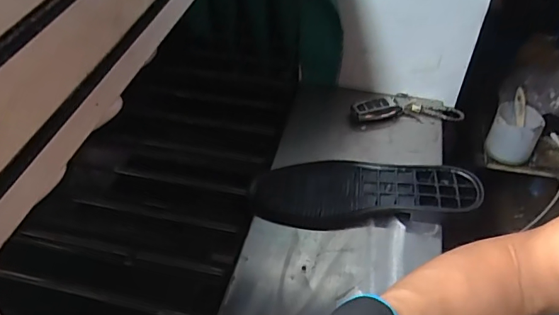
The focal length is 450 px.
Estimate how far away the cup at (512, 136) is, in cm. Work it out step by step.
Edges: (527, 105), (504, 164)
Actual size ≈ 12.9 cm
Apparent size = sqrt((527 - 504)^2 + (164 - 105)^2) = 63 px
Distance = focal length * actual size / apparent size = 450 * 12.9 / 63 = 92.1 cm
